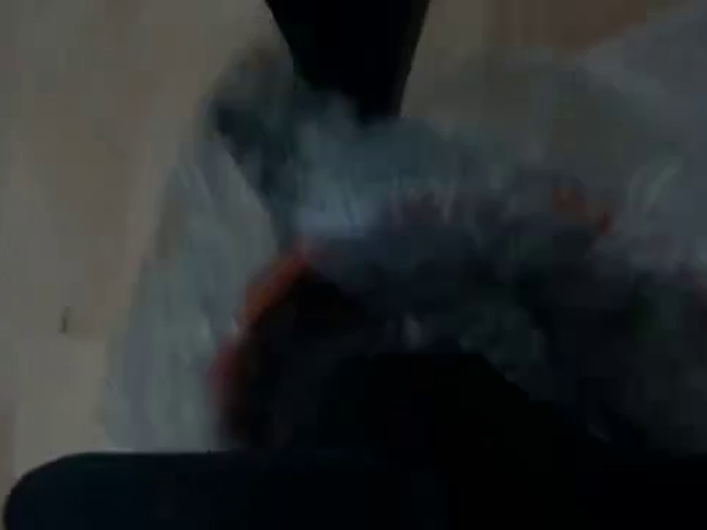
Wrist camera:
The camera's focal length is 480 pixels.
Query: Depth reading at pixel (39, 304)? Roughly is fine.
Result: 8 inches.
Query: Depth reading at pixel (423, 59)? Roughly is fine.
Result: 7 inches.
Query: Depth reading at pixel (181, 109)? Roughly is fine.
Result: 7 inches.
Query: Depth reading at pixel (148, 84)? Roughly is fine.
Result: 7 inches.
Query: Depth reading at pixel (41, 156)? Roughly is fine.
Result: 8 inches.
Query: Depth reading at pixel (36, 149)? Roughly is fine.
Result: 8 inches.
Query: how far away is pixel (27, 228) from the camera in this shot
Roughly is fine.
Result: 8 inches.
